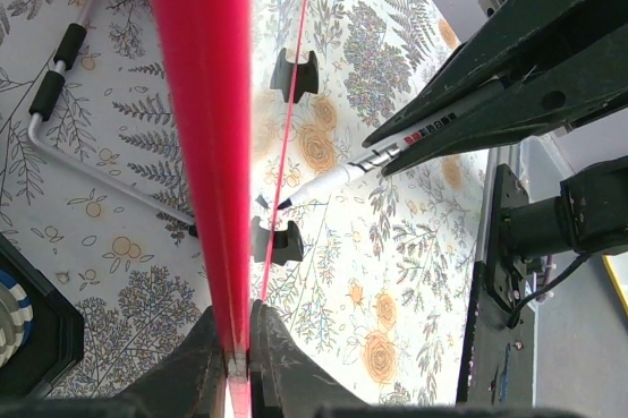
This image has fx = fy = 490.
From the end effector fingertips to the marker @ (387, 148) it is 0.120 m.
